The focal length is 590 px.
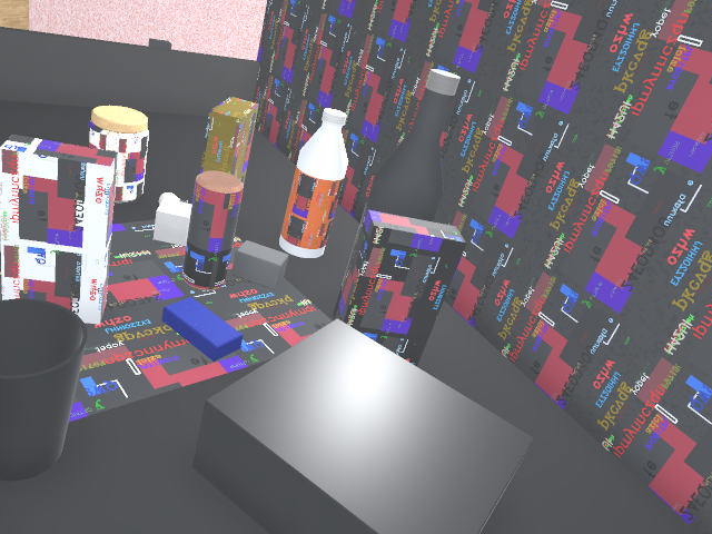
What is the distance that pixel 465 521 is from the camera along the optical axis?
407 millimetres

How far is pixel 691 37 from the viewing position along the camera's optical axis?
56.0 cm

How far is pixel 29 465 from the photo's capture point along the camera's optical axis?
0.410 metres

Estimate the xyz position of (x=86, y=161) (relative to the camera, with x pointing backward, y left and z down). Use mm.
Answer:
(-502, 236, -92)

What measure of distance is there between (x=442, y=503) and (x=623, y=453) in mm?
311

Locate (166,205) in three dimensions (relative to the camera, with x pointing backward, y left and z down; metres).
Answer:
(-0.761, 0.249, -0.081)

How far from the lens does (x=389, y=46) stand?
2.978 ft

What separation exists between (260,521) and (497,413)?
0.302m

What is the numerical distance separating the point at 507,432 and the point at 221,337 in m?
0.283

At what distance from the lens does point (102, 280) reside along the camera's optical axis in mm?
561

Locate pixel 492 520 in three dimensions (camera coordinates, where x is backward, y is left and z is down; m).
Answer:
(-0.513, -0.115, 0.214)

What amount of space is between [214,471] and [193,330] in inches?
6.88

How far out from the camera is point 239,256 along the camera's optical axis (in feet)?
2.365

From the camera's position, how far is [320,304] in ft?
2.408

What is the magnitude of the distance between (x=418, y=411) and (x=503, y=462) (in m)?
0.074

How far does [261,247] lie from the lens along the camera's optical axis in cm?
74.3

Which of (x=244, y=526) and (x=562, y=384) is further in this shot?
(x=562, y=384)

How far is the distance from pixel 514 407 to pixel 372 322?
186 millimetres

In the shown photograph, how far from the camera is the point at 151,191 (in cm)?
87.9
